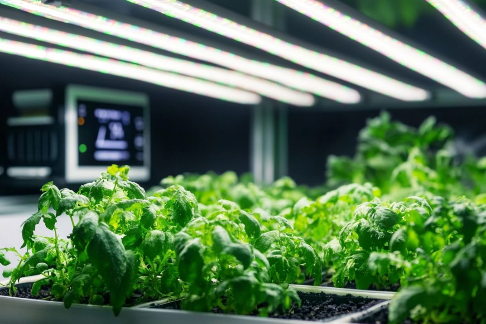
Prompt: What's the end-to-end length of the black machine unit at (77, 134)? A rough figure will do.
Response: 0.21 m

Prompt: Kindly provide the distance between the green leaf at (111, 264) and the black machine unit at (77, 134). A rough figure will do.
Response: 0.66 m

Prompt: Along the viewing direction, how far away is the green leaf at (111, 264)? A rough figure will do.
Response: 0.79 m

